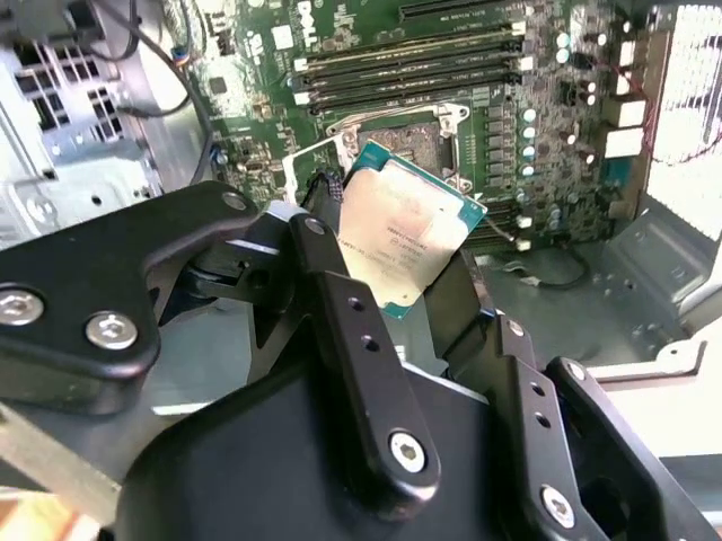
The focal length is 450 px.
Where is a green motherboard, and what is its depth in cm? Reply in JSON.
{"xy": [472, 89], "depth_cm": 30.9}
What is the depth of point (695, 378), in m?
0.24
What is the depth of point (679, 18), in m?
0.25
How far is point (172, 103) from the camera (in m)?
0.33
